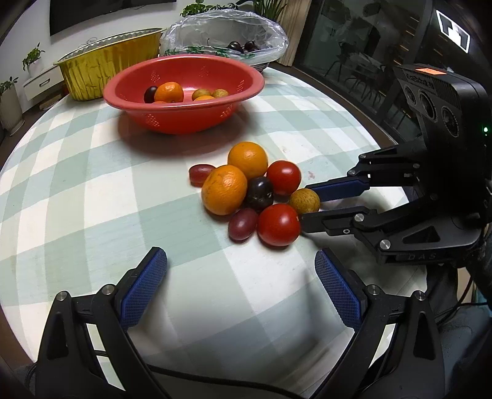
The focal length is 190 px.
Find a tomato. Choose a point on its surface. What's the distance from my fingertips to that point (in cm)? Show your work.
Where the fingertips would meet: pixel (239, 246), depth ≈ 13.1 cm
Tomato: pixel (279, 226), depth ≈ 12.7 cm
Forward = object depth − fingertip depth = 12.7 − 13.1 = -0.4 cm
Right of the fingertips ≈ 2.7 cm
Down from the fingertips ≈ -1.4 cm
Distance = √(forward² + right² + down²) = √((-0.4)² + 2.7² + (-1.4)²) = 3.1 cm
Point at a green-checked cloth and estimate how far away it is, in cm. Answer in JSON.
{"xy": [94, 189], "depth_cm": 14.2}
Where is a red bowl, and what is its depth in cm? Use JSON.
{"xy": [195, 71], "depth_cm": 25.2}
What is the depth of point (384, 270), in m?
0.140
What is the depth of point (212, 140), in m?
0.203
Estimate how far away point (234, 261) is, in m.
0.131
